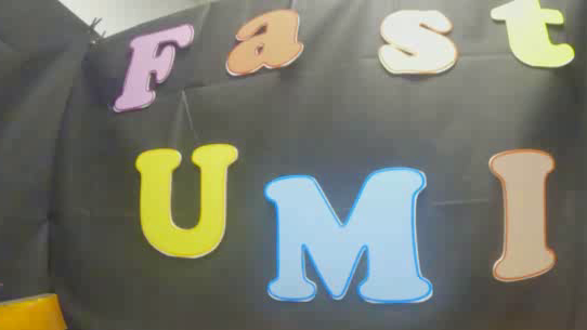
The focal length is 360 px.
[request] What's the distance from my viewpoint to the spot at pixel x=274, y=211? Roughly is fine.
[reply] About 28 inches.
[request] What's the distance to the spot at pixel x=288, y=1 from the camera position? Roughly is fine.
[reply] About 37 inches.
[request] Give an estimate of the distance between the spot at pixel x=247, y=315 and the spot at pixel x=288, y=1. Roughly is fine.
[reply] About 36 inches.
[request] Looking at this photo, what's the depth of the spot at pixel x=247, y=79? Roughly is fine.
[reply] About 34 inches.
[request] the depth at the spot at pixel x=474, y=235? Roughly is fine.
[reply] About 23 inches.
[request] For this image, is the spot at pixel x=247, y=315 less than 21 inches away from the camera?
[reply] No.
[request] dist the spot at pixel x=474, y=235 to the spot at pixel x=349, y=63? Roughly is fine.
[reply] About 20 inches.
